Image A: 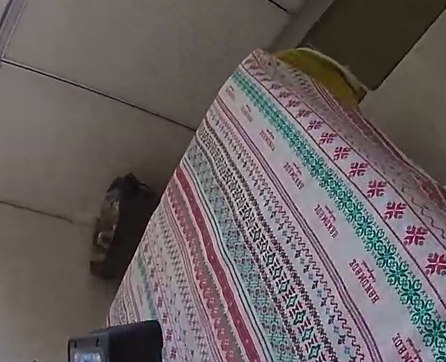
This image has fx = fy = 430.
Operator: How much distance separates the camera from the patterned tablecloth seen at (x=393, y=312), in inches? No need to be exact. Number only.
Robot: 10
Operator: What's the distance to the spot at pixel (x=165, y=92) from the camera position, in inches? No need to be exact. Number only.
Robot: 44
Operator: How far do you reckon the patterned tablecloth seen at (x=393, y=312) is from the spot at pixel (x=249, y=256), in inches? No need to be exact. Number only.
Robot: 8
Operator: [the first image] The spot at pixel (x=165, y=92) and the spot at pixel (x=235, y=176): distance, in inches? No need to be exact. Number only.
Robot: 27
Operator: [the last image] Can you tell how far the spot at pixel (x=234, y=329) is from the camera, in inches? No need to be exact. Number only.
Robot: 16
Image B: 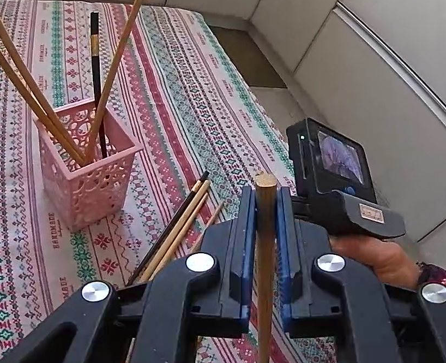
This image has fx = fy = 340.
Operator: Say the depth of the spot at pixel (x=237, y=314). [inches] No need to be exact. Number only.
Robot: 3
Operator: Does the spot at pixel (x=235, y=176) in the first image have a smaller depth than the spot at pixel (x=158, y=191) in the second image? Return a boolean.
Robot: False
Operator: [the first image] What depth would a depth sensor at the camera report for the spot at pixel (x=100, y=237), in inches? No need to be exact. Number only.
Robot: 45
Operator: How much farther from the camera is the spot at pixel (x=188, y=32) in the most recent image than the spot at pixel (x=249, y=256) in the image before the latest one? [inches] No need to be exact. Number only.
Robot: 8
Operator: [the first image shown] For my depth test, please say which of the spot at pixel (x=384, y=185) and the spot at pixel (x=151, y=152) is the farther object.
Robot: spot at pixel (x=151, y=152)
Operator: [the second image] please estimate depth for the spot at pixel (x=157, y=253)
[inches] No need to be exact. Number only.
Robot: 13
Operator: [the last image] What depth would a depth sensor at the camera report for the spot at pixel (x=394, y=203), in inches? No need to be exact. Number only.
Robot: 35
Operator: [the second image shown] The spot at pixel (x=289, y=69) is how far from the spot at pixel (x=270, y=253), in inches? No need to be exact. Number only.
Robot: 47
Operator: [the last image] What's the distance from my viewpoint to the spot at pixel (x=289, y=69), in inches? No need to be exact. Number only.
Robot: 47
